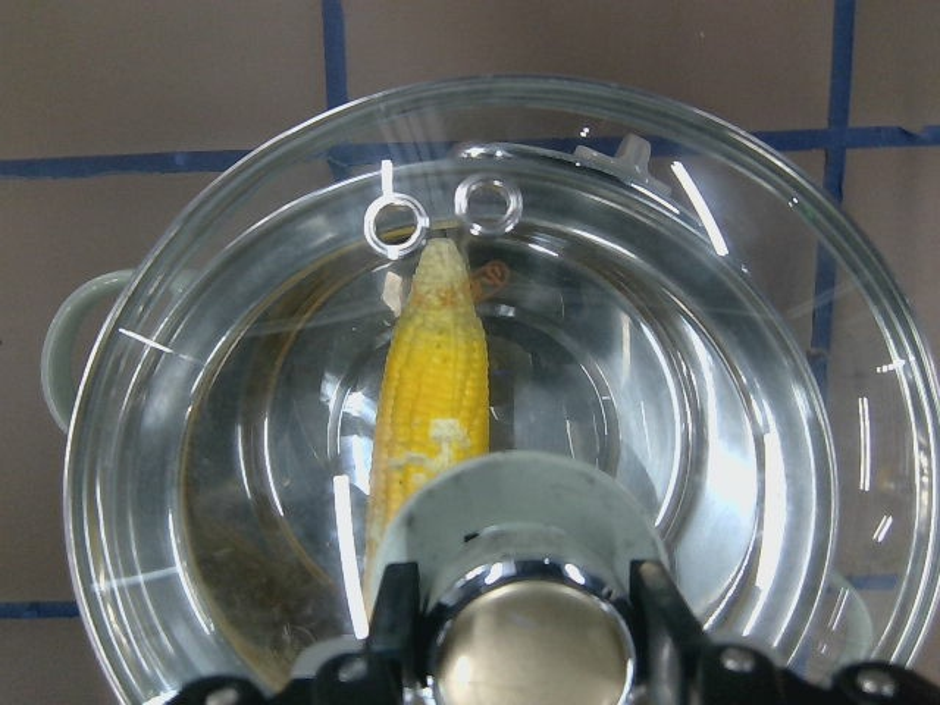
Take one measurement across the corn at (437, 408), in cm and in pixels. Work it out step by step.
Real span ~ 4.3 cm
Edge pixels: (380, 404), (488, 413)
Span in the image = sqrt((488 - 380)**2 + (413 - 404)**2) = 108 px
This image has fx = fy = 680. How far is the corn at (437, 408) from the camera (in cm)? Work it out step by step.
Depth = focal length * real span / span in the image = 680 * 4.3 / 108 = 27.1 cm
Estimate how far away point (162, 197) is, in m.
0.34
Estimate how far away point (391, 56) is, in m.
0.32
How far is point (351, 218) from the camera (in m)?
0.20
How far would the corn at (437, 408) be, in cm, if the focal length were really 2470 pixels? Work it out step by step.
Depth = focal length * real span / span in the image = 2470 * 4.3 / 108 = 98.3 cm
